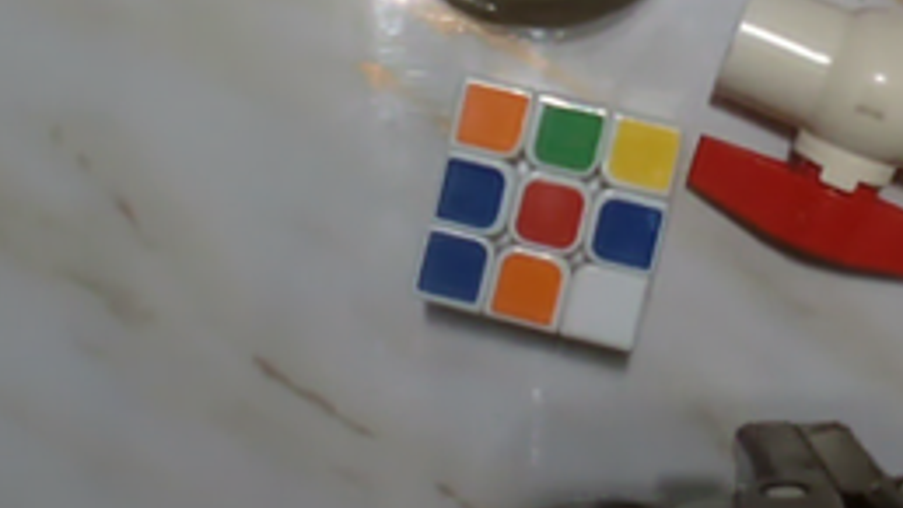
Operator: What's the depth to the colour cube? Round it.
Robot: About 0.37 m.
Operator: Find the true width of the colour cube. Round it.
Robot: About 0.05 m.
